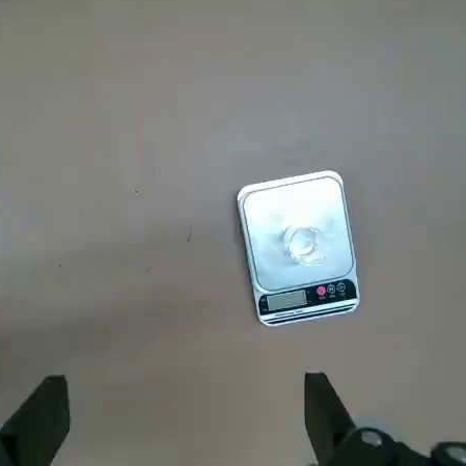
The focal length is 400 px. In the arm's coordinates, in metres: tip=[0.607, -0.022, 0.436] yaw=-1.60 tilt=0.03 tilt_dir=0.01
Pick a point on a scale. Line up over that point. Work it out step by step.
Scale: pixel (295, 218)
Going straight down, the gripper lands at: (207, 247)
Offset right in the image ≈ 0.121 m
Offset up in the image ≈ 0.043 m
Image right, in the arm's axes = (cos(yaw), sin(yaw)) = (cos(-1.60), sin(-1.60)) = (-0.029, -1.000)
Image up, in the arm's axes = (-sin(yaw), cos(yaw)) = (1.000, -0.029)
Move = offset right · image right + offset up · image up = 0.121 · (-0.029, -1.000) + 0.043 · (1.000, -0.029) = (0.039, -0.122) m
New position = tip + move = (0.607, -0.022) + (0.039, -0.122) = (0.646, -0.144) m
Length of the move = √(0.039² + (-0.122)²) = 0.128 m
Lined up already (within 0.02 m)? 0.128 ≥ 0.02, so no
